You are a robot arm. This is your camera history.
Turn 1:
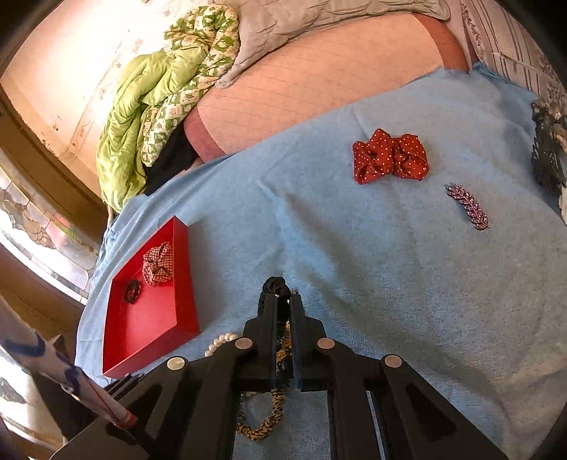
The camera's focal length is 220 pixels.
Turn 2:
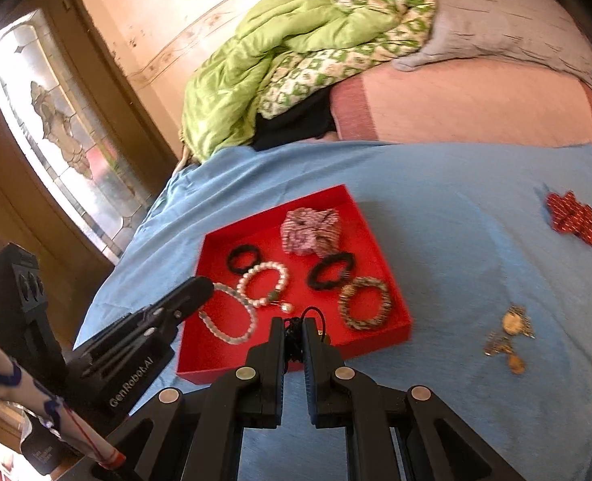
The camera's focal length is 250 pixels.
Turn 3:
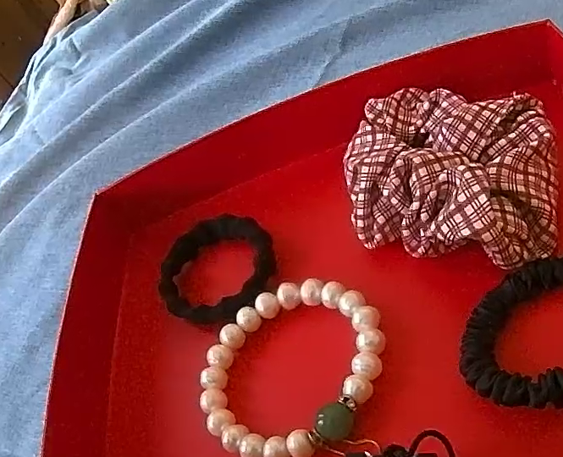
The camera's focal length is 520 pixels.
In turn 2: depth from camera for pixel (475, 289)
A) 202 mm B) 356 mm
A) 202 mm
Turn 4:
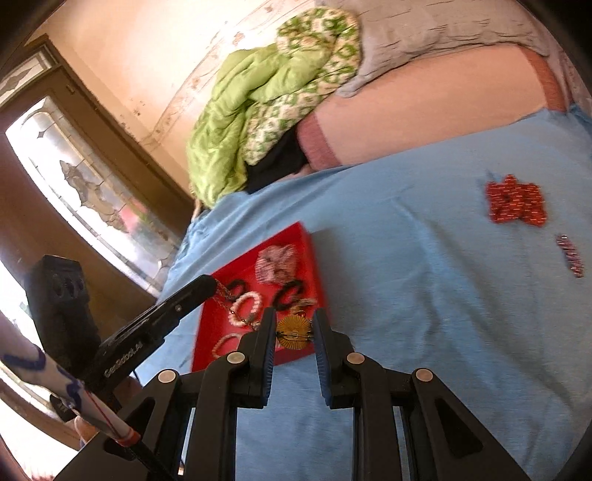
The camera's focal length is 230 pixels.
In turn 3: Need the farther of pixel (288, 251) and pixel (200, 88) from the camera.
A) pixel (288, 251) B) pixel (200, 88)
B) pixel (200, 88)
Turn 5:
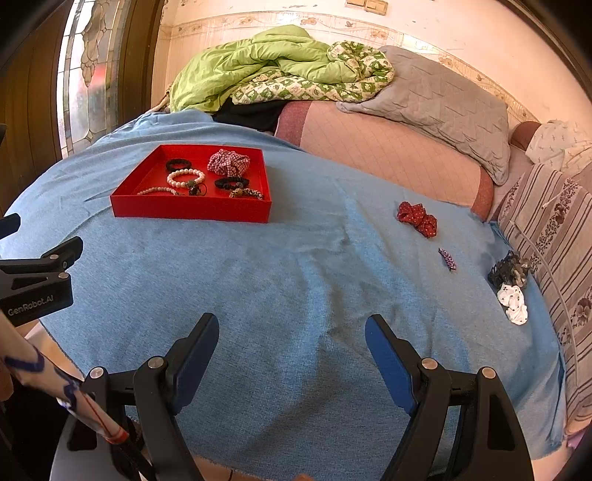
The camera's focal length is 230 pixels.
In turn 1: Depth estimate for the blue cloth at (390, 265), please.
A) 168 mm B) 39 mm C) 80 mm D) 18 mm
A) 168 mm
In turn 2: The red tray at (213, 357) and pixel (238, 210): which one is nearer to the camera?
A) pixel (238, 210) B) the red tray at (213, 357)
B) the red tray at (213, 357)
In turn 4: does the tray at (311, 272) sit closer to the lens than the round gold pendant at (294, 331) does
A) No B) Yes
A) No
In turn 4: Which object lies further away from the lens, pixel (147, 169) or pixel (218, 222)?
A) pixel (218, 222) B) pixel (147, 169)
B) pixel (147, 169)
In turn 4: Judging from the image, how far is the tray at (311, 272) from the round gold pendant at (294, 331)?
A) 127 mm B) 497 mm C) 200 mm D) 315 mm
C) 200 mm
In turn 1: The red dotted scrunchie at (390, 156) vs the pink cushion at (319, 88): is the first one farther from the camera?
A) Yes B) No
B) No
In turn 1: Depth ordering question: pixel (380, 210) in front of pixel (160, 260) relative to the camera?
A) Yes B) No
A) Yes
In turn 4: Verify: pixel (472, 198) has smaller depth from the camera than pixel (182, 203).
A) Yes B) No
A) Yes
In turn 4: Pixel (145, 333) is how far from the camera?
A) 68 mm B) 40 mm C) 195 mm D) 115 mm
D) 115 mm
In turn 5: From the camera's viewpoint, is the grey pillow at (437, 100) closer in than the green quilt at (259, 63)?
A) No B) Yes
B) Yes
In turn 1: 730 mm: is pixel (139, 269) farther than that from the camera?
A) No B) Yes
A) No
